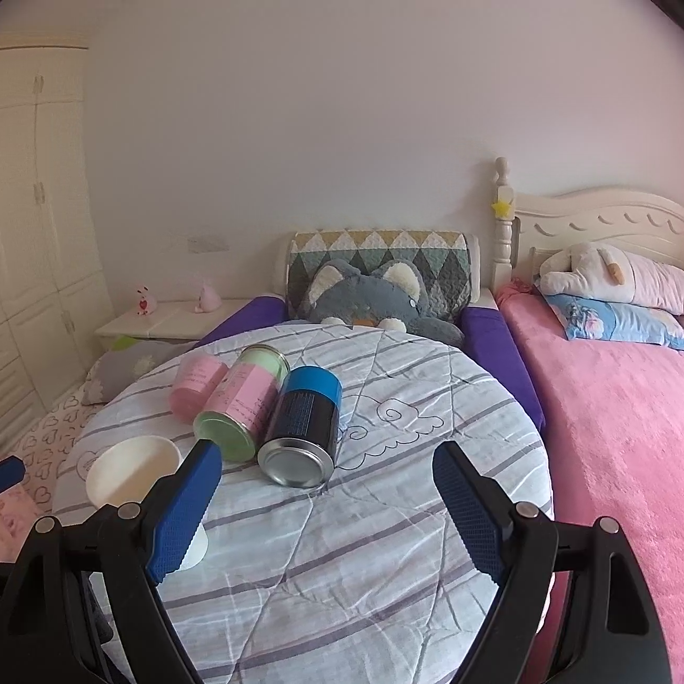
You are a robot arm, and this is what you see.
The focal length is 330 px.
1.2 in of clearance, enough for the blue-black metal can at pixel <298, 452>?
no
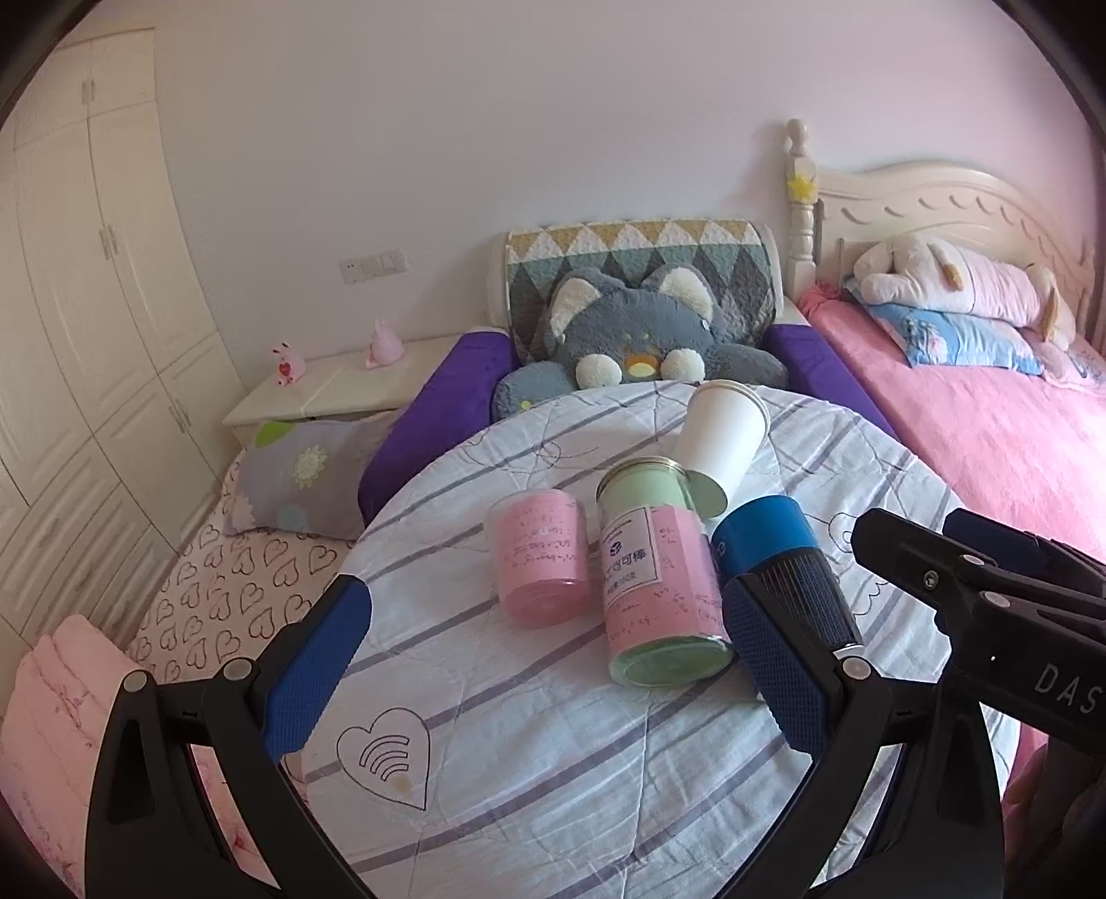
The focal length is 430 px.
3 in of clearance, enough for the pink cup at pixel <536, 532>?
yes
